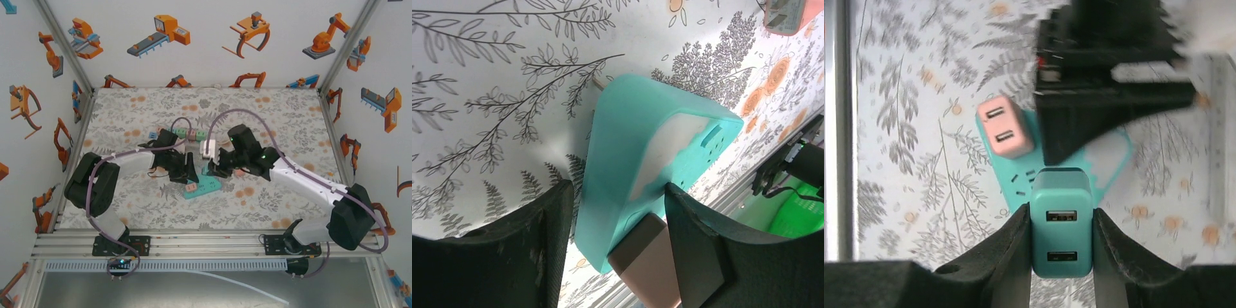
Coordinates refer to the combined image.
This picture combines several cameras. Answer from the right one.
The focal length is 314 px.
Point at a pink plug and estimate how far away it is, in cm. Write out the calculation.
Location: (1003, 127)
Edges: (993, 98), (1017, 156)
Span in pixels = √((1017 − 993)² + (156 − 98)²) = 63 px
Real span ≈ 4.4 cm
Distance = focal length × real span ÷ span in pixels = 314 × 4.4 ÷ 63 = 21.9 cm
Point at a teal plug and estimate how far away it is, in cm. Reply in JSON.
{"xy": [1062, 237], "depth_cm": 12.7}
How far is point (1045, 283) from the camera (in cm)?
28.9
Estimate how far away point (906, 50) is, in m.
0.29
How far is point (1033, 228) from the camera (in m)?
0.12
